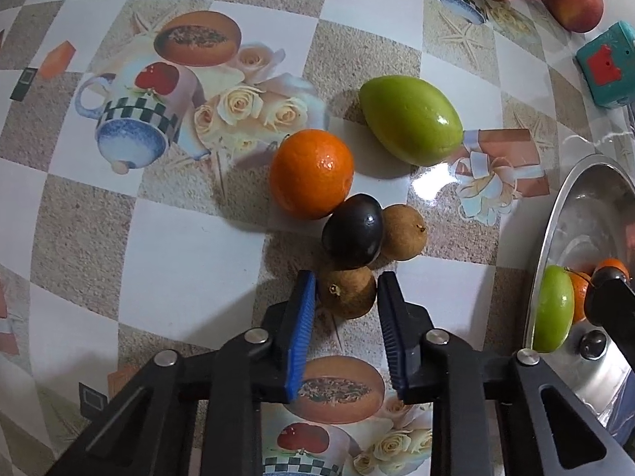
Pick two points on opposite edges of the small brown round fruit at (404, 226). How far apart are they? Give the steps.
Physical size: about 2.5 cm
Endpoints: (403, 260), (405, 204)
Apparent size = sqrt((405 - 403)^2 + (260 - 204)^2) = 56 px
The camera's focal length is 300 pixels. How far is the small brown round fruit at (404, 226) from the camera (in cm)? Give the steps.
Depth = focal length * physical size / apparent size = 300 * 2.5 / 56 = 13.4 cm
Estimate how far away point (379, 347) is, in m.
0.14
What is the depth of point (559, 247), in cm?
18.2
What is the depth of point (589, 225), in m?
0.20
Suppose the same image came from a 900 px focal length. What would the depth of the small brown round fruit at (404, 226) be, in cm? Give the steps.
Depth = focal length * physical size / apparent size = 900 * 2.5 / 56 = 40.2 cm
